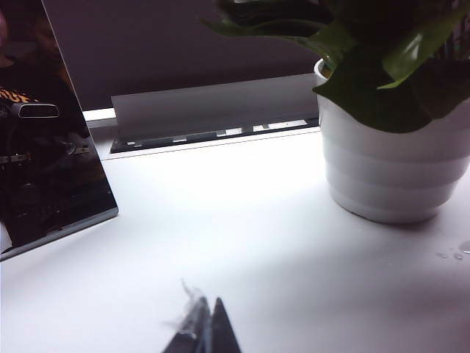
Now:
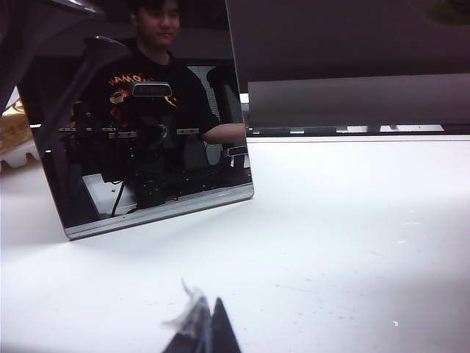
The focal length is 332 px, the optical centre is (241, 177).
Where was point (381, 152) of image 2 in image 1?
[247, 151]
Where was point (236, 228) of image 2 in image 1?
[98, 251]
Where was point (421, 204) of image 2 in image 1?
[278, 194]
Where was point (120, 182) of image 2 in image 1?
out of view
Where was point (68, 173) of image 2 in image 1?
out of view
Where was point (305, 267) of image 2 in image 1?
[169, 277]
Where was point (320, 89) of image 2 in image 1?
[189, 97]
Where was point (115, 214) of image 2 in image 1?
out of view
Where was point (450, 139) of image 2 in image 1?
[305, 132]
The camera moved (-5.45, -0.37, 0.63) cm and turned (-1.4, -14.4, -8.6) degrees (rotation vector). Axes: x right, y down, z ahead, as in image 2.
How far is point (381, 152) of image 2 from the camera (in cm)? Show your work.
Match in image 1: (247, 151)
Lens distortion: small
Without the rotation = (247, 151) rotated by (1.4, 14.4, 8.6) degrees = (337, 149)
Disparity in x = 337 − 381 = -44 px
Pixels from centre = 337 − 241 = 96 px
Depth = (focal length × move right − pixels from centre × move ahead) ÷ disparity = (332 × (-5.45) − 96 × 0.63) ÷ (-44) = (-1809.4 − 60.48) ÷ (-44) = -1869.88 ÷ (-44) = 42.5 cm
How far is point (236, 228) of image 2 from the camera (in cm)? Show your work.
Match in image 1: (98, 251)
Lens distortion: small
Without the rotation = (98, 251) rotated by (1.4, 14.4, 8.6) degrees = (181, 223)
Disparity in x = 181 − 236 = -55 px
Pixels from centre = 181 − 241 = -60 px
Depth = (focal length × move right − pixels from centre × move ahead) ÷ disparity = (332 × (-5.45) − (-60) × 0.63) ÷ (-55) = (-1809.4 − (-37.8)) ÷ (-55) = -1771.6 ÷ (-55) = 32.2 cm
